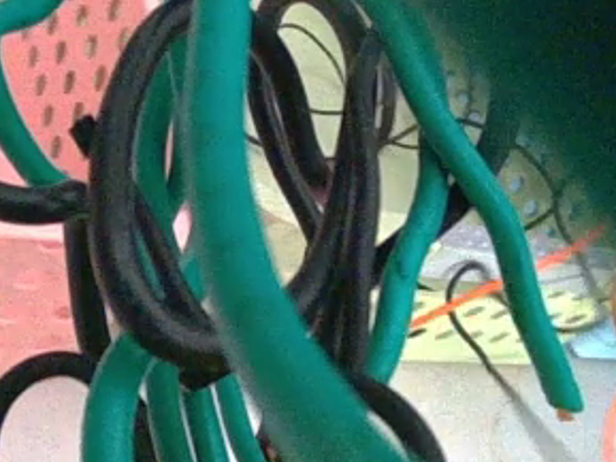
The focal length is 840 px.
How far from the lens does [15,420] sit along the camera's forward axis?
22.0cm

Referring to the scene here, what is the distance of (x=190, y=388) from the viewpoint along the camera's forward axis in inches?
2.92

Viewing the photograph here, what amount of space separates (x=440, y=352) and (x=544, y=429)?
5.5 cm

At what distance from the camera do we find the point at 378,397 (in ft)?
0.232

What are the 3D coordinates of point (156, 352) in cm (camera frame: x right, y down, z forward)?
(-1.1, 0.9, 6.0)

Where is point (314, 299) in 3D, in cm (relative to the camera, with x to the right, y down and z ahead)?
(0.0, 0.6, 7.0)

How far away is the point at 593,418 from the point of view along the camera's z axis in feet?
1.214

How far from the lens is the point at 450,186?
0.088 m

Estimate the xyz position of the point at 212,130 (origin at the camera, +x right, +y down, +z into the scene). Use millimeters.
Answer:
(-6, -6, 50)

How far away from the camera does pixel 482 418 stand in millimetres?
329

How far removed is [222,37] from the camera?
55mm

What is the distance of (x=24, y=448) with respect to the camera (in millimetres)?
216

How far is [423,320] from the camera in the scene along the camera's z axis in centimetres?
30.5

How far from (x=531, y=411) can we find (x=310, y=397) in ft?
1.061

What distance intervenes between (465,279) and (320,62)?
179 mm

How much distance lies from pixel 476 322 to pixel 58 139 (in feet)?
0.546
